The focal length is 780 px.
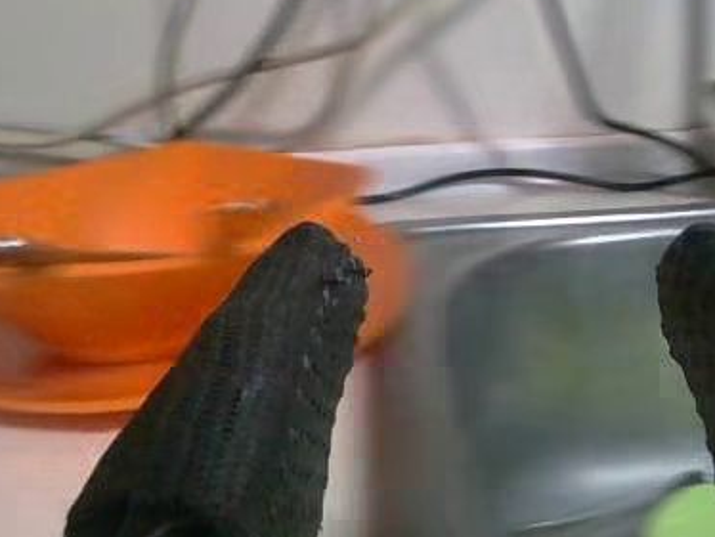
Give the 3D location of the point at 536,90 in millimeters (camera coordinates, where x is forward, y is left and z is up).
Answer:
(524, -125, 124)

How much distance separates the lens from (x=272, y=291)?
0.08 meters

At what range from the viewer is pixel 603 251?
45.0cm

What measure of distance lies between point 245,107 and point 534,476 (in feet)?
1.00

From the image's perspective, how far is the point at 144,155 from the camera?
1.403 feet

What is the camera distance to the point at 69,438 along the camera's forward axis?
28.6 cm

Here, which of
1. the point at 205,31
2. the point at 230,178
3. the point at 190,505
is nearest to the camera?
the point at 190,505

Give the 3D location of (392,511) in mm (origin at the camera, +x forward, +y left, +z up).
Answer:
(227, -11, -70)

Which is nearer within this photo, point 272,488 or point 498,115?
point 272,488

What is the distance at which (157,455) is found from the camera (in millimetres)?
66

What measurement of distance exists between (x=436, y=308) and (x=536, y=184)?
0.636 feet

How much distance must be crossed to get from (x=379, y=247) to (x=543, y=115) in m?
0.20

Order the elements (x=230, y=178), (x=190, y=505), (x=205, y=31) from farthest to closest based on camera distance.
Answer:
(x=205, y=31), (x=230, y=178), (x=190, y=505)

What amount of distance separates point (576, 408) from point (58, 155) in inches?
14.57

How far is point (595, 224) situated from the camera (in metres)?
0.46

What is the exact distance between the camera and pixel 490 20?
0.51 metres

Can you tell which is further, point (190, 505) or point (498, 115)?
point (498, 115)

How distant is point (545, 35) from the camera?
509 millimetres

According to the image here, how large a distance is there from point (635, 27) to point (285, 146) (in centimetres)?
25.6

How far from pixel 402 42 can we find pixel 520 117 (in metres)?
0.10

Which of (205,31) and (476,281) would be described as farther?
(205,31)

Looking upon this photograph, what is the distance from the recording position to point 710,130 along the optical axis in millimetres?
522

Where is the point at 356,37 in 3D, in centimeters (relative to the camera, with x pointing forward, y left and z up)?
(51.0, 0.0, 15.4)
